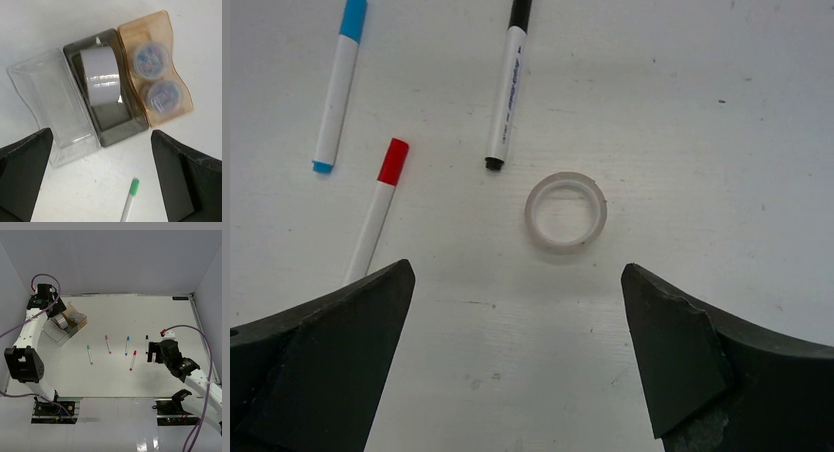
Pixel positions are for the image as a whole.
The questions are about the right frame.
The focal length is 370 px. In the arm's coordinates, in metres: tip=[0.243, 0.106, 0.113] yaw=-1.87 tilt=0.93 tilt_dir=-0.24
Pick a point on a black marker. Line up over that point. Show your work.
Black marker: at (508, 84)
Spot straight below the gripper: (535, 262)
Error right in the picture ≈ -0.016 m
Error up in the picture ≈ 0.114 m
Picture right, in the arm's axes = (cos(yaw), sin(yaw)) = (cos(-1.87), sin(-1.87)) = (-0.295, -0.956)
Picture up, in the arm's axes = (-sin(yaw), cos(yaw)) = (0.956, -0.295)
Move = error right × picture right + error up × picture up = -0.016 × (-0.295, -0.956) + 0.114 × (0.956, -0.295) = (0.114, -0.018) m
Target = tip + move = (0.243, 0.106) + (0.114, -0.018) = (0.357, 0.088) m
Length of the move = √(0.114² + (-0.018)²) = 0.115 m
Lined up already (within 0.02 m)? 0.115 ≥ 0.02, so no
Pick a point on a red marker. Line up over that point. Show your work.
Red marker: at (381, 202)
Spot straight below the gripper: (535, 262)
Error right in the picture ≈ -0.103 m
Error up in the picture ≈ 0.038 m
Picture right, in the arm's axes = (cos(yaw), sin(yaw)) = (cos(-1.87), sin(-1.87)) = (-0.295, -0.956)
Picture up, in the arm's axes = (-sin(yaw), cos(yaw)) = (0.956, -0.295)
Move = error right × picture right + error up × picture up = -0.103 × (-0.295, -0.956) + 0.038 × (0.956, -0.295) = (0.067, 0.087) m
Target = tip + move = (0.243, 0.106) + (0.067, 0.087) = (0.310, 0.193) m
Length of the move = √(0.067² + 0.087²) = 0.110 m
Lined up already (within 0.02 m)? 0.110 ≥ 0.02, so no
